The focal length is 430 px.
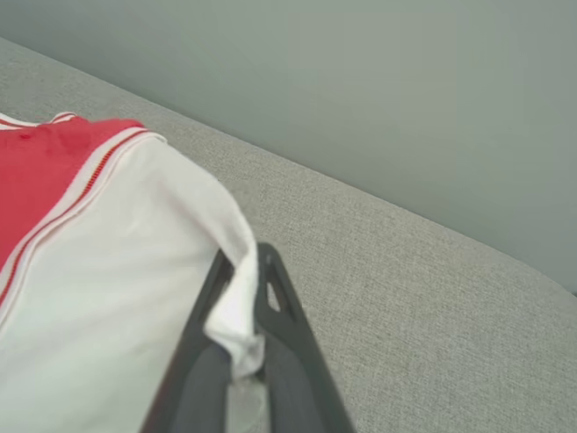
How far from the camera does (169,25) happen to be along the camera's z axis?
0.490 meters

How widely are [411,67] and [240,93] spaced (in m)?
0.200

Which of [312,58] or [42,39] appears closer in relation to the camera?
[312,58]

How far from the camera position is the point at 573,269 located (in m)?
0.527

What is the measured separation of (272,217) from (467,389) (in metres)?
0.164

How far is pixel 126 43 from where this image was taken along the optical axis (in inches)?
20.99

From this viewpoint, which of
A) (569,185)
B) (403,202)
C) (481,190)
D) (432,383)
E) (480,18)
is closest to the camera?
(432,383)

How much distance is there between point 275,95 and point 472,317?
0.319 meters

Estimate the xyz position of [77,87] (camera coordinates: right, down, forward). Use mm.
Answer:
(-175, -108, 337)

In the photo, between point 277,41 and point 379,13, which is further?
point 277,41

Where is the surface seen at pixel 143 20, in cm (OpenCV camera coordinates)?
(-17.4, -23.6, 49.8)

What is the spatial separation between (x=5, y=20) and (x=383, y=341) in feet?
2.233

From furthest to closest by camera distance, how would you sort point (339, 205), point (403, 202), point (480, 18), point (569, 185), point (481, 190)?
point (403, 202) → point (481, 190) → point (569, 185) → point (480, 18) → point (339, 205)

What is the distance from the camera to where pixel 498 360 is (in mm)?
303

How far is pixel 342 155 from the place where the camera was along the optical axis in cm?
53.3

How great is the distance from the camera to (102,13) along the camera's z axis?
51.3cm

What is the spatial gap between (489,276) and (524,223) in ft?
0.617

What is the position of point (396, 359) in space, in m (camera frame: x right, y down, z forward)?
(0.065, 0.088, 0.274)

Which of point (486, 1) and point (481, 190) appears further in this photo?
point (481, 190)

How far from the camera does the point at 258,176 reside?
0.335m

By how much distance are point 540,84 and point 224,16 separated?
30.9 centimetres

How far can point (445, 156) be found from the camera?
18.99 inches

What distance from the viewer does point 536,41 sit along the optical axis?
1.224 ft
